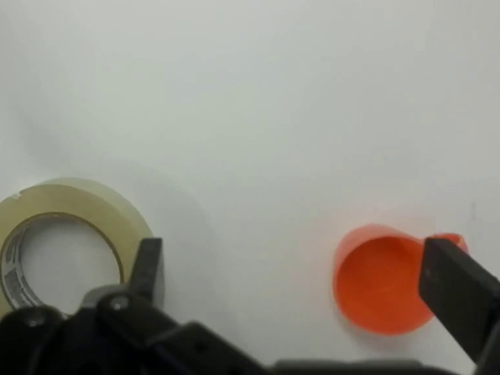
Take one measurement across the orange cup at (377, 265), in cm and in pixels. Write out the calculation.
Actual size ≈ 6.8 cm
Edge pixels: (373, 224), (386, 334)
Size in the image = sqrt((386 - 373)^2 + (334 - 224)^2) = 111 px
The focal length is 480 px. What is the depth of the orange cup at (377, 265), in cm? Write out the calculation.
Distance = focal length * actual size / size in the image = 480 * 6.8 / 111 = 29.4 cm
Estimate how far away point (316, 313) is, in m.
0.315
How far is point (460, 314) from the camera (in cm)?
13.6
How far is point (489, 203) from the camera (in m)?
0.290
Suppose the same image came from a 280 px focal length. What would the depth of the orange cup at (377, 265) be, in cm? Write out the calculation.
Distance = focal length * actual size / size in the image = 280 * 6.8 / 111 = 17.2 cm
